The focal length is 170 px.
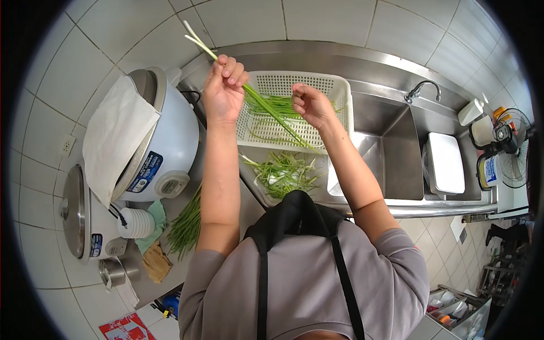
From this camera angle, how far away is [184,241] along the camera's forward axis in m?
0.489

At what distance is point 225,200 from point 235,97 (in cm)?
18.8

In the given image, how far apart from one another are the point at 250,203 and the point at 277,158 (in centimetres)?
16.8

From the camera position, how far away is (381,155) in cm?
87.3

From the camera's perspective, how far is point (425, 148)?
775 mm

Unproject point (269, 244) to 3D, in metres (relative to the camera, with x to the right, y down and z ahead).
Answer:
(-0.009, 0.110, 0.255)

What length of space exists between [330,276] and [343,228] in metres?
0.089

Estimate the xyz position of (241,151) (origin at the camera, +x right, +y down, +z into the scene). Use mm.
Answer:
(-121, -83, 620)

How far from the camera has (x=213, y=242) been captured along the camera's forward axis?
28.5 cm

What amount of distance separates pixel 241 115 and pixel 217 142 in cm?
34.4

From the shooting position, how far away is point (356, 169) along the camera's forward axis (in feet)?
1.099

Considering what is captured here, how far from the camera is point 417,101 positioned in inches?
21.77

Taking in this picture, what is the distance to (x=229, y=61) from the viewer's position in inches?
8.80

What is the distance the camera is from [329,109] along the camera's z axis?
0.329 metres

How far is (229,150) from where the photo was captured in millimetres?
298

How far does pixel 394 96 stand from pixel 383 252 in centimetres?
69.7

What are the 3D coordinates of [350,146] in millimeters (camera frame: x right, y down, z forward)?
(157, -59, 339)

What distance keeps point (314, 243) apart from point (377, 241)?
116 mm
